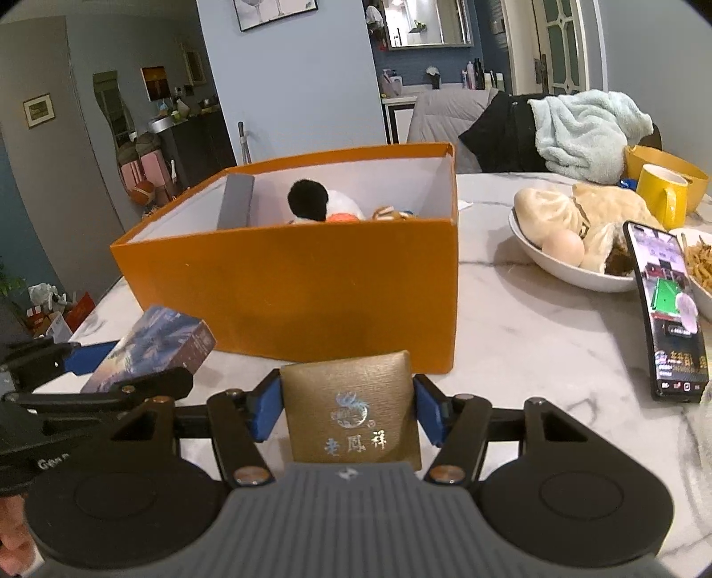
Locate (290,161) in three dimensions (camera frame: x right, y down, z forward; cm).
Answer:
(-7.4, -16.4, 36.7)

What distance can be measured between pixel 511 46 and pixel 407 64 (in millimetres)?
779

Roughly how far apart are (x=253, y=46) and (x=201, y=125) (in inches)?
65.34

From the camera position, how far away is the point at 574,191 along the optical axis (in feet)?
1.040

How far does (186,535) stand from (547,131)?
77.1 centimetres

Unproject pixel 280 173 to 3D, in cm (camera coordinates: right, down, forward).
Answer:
(-8.8, -15.3, 37.8)

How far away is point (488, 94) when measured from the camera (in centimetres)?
74.4

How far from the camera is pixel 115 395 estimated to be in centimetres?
11.5

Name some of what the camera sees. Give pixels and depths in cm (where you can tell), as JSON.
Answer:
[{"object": "yellow mug", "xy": [663, 196]}, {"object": "grey box", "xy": [236, 200], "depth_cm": 34.1}, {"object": "small gold box", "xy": [352, 409], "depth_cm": 11.9}, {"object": "black-and-white plush", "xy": [312, 200], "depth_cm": 28.5}, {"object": "pale towel", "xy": [583, 129], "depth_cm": 47.2}, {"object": "illustrated box", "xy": [151, 347], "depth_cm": 16.9}]

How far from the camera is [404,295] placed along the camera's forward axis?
185 millimetres

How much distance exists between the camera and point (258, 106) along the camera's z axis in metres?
1.607

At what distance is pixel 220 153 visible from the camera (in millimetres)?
3045

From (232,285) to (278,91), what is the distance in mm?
1791

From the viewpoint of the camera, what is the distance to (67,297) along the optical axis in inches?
60.76

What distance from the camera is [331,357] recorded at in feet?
0.779

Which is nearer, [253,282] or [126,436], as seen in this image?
[126,436]

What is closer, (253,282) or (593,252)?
(253,282)

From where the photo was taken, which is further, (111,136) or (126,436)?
(111,136)
